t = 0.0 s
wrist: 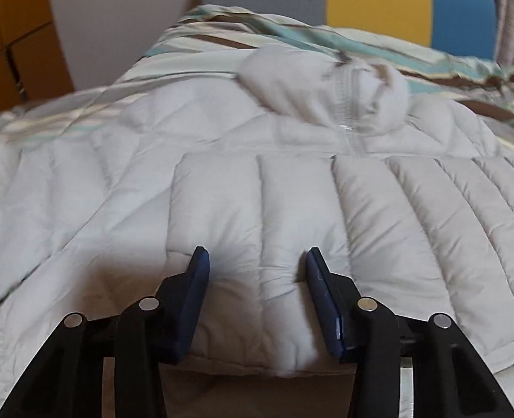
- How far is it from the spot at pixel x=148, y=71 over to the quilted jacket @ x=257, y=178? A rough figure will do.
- 34 cm
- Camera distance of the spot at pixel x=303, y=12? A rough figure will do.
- Close to 61 cm.
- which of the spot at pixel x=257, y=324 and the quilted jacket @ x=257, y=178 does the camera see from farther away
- That would be the quilted jacket @ x=257, y=178.
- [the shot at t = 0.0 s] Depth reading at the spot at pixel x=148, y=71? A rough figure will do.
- The depth is 36 cm.
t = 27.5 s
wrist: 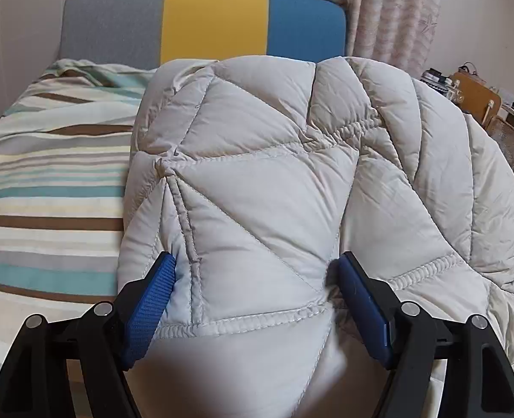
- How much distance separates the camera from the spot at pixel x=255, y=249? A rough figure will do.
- Close to 12 cm.
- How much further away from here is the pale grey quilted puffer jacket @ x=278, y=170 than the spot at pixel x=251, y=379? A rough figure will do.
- My estimate is 5 cm.
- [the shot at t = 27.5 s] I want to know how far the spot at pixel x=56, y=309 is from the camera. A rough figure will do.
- Looks like 14 cm.
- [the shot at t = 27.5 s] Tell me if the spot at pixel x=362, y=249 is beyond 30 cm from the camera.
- No
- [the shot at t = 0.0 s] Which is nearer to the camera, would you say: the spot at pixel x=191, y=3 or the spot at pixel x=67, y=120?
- The spot at pixel x=67, y=120 sits closer.
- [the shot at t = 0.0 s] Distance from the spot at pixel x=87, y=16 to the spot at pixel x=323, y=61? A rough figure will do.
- Looks like 140 cm.
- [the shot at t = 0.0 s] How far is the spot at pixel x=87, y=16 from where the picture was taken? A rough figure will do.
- Around 85 cm.
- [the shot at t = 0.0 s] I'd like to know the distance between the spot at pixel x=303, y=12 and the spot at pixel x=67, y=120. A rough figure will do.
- Roughly 70 cm in a straight line.
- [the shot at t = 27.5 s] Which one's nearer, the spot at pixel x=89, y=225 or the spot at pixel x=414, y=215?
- Should be the spot at pixel x=414, y=215.
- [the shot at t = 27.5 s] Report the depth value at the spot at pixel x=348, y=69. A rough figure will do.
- That's 15 cm.
